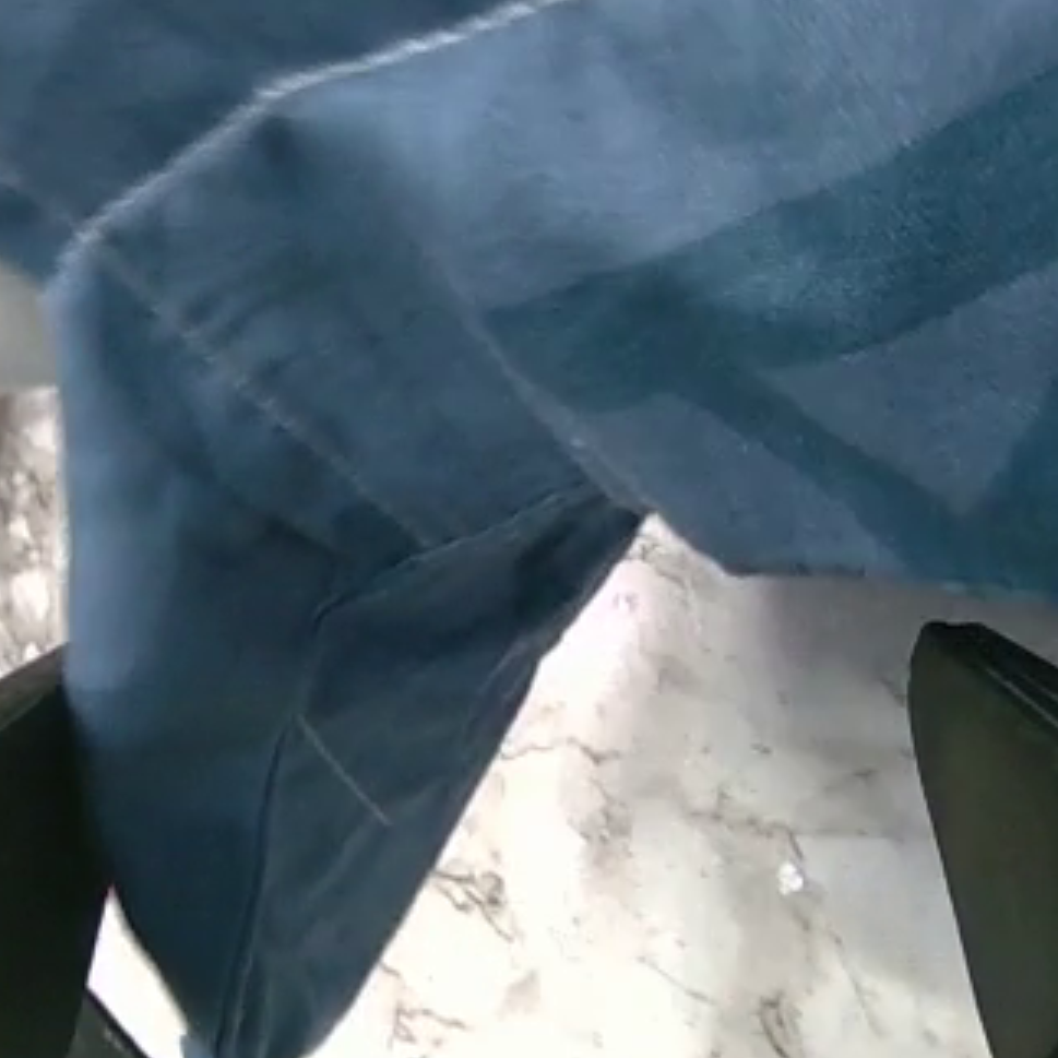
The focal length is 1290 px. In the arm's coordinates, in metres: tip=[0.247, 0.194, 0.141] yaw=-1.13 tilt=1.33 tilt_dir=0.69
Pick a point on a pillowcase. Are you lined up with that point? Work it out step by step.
Pillowcase: pixel (302, 682)
Spot straight below the gripper: (527, 648)
Offset right in the picture: about -0.003 m
Offset up in the picture: about -0.007 m
Picture right, in the arm's axes = (cos(yaw), sin(yaw)) = (cos(-1.13), sin(-1.13)) = (0.427, -0.904)
Picture up, in the arm's axes = (-sin(yaw), cos(yaw)) = (0.904, 0.427)
Move = offset right * picture right + offset up * picture up = -0.003 * (0.427, -0.904) + (-0.007) * (0.904, 0.427) = (-0.008, 0.000) m
New position = tip + move = (0.247, 0.194) + (-0.008, 0.000) = (0.239, 0.194) m
Length of the move = sqrt((-0.008)^2 + 0.000^2) = 0.008 m
Lined up (within 0.02 m)? 0.008 < 0.02, so yes
